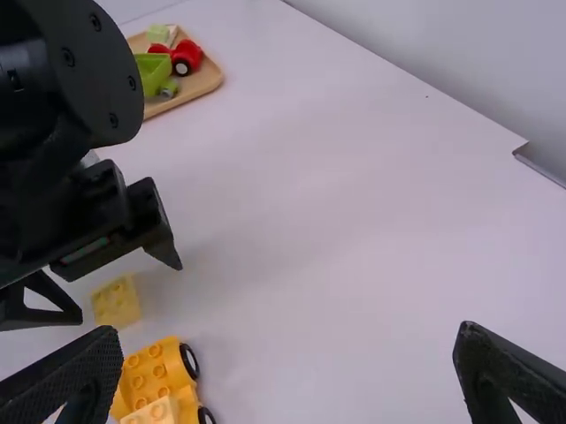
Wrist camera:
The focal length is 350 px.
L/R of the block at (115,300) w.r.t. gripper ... Left
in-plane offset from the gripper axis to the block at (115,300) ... Left by 14 cm; down by 12 cm
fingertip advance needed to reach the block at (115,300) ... 16 cm
